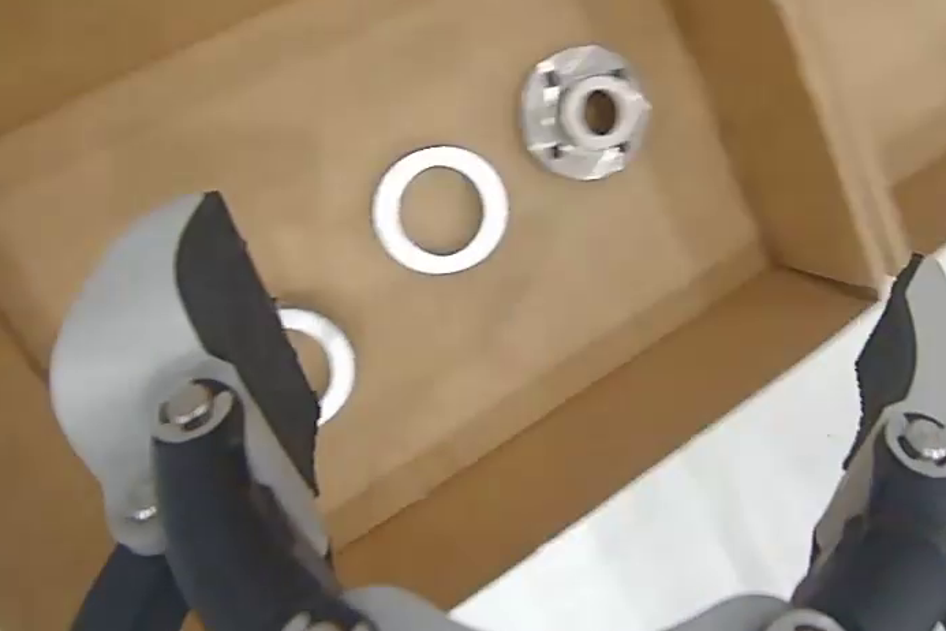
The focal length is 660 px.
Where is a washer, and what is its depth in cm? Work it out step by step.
Pixel: (438, 157)
Edge pixels: (371, 210), (509, 210)
Span in pixels = 509 − 371 = 138 px
Real span ≈ 5.3 cm
Depth = focal length × real span / span in pixels = 660 × 5.3 / 138 = 25.3 cm
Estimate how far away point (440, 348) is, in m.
0.275
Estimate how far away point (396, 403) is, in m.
0.271
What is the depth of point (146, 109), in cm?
23.1
